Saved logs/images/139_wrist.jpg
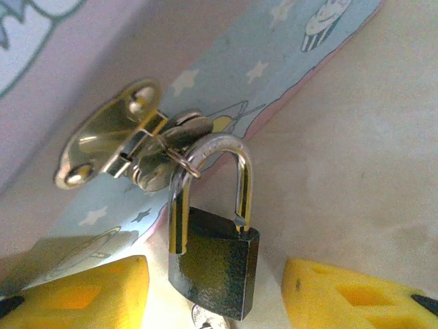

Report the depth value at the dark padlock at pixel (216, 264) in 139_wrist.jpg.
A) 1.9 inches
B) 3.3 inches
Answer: B)
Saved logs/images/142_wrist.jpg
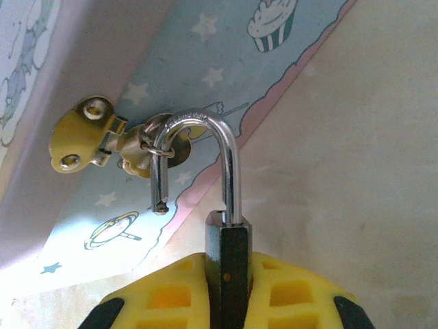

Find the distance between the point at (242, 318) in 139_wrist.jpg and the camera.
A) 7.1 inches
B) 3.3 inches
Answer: B)
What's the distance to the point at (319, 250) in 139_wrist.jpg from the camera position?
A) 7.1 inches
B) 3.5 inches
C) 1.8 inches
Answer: B)
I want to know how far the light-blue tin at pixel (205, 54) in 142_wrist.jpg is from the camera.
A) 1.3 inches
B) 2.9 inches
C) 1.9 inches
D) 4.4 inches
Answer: B)
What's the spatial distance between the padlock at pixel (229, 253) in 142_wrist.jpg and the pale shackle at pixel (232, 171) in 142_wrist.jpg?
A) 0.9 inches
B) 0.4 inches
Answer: A)
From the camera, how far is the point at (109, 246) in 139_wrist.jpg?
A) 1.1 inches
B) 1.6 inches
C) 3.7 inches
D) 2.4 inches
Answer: C)
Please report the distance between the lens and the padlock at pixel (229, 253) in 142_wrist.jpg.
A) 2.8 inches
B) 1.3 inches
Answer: A)
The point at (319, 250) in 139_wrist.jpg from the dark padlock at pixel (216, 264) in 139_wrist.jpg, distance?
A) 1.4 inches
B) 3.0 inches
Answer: A)
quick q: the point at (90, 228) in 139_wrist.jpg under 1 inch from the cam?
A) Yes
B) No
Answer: B)
